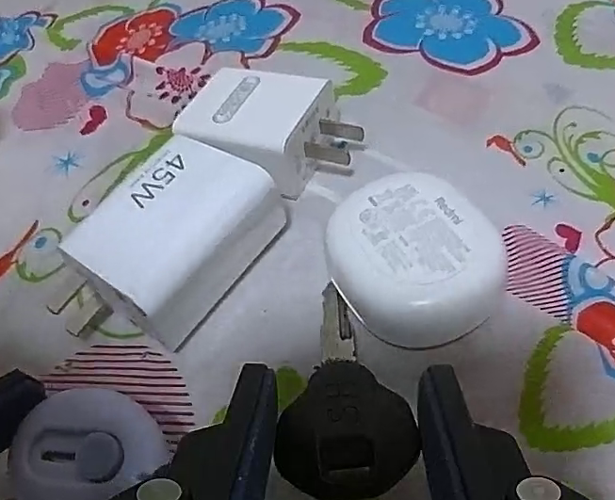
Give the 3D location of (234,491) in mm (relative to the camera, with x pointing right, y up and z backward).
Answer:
(-12, -37, -83)

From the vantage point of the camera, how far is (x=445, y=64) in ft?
0.77

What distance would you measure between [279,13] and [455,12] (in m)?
0.09

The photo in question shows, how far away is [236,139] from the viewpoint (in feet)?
0.61

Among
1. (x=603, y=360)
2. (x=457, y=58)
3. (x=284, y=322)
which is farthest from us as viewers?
(x=457, y=58)

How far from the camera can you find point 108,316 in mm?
179

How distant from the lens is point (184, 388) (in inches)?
6.23

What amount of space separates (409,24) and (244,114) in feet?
0.38

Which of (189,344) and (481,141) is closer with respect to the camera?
(189,344)

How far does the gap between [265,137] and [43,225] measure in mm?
98

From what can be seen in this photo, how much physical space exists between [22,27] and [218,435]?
0.35m

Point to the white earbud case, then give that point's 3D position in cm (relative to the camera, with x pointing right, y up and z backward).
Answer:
[414,256], at (2.8, -0.2, -14.9)

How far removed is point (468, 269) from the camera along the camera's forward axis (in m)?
0.14

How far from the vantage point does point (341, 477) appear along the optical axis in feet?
0.37

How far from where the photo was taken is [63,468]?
123 mm

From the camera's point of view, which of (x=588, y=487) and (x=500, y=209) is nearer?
(x=588, y=487)

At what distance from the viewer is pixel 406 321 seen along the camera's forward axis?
14.4 centimetres

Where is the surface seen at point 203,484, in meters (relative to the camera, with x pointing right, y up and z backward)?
(-0.017, -0.037, -0.085)
